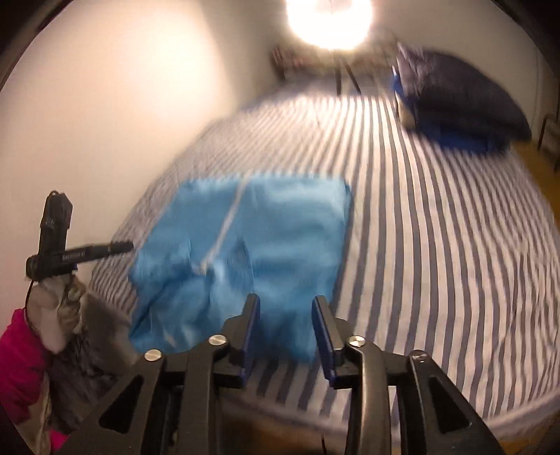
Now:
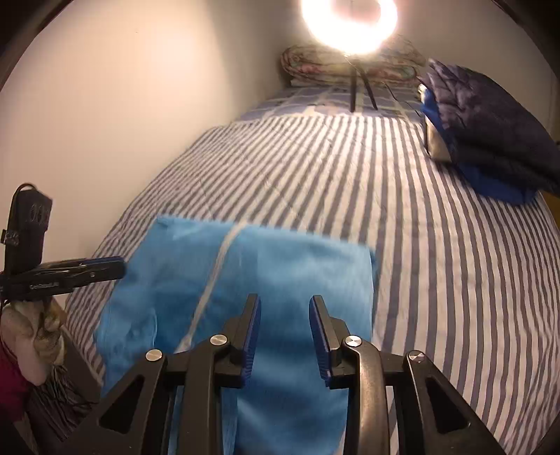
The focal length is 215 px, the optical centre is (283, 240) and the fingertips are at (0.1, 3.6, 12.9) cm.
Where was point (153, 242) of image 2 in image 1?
[182, 199]
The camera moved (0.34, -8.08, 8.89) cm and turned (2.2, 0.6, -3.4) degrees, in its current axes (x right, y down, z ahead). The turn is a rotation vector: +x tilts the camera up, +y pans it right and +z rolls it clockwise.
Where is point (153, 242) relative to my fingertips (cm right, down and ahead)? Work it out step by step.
In image 1: (182, 199)
Lens distortion: too large to triangulate
Estimated depth ≈ 24.5 cm
Right of the camera ≈ -17.0 cm
Down from the camera ≈ 0.2 cm
From the fingertips = (right, down, depth) − fingertips = (-17.0, 0.2, 24.5) − (0.1, 3.6, 12.9) = (-17.1, -3.4, 11.6) cm
Between the fingers? no
